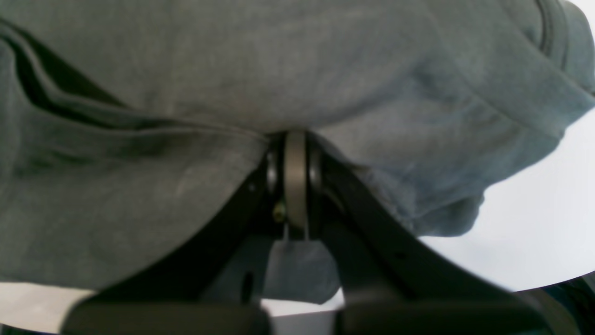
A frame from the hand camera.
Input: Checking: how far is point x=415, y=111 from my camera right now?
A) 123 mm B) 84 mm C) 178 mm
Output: A)
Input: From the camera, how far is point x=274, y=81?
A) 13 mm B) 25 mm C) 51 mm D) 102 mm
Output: D)
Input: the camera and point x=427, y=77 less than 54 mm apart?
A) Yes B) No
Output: B)
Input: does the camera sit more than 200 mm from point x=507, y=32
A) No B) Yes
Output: A)
